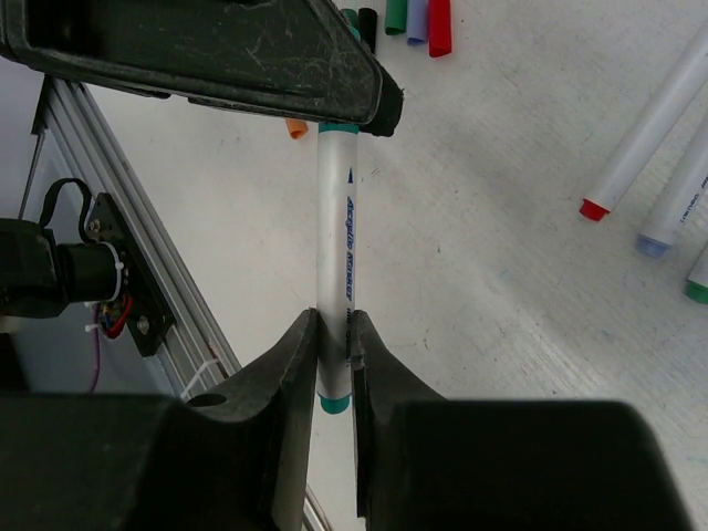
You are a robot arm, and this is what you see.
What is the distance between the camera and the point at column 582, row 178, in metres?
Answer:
The camera sees the point at column 582, row 178 at a depth of 0.206 m.
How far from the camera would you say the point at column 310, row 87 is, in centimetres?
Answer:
The point at column 310, row 87 sits 10.3 cm from the camera.
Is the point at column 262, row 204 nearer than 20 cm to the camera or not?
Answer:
no
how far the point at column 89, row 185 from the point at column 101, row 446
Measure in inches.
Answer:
Measured point to point, the point at column 89, row 185 and the point at column 101, row 446 are 24.1 in apart.
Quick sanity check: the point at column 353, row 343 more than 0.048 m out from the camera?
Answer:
yes
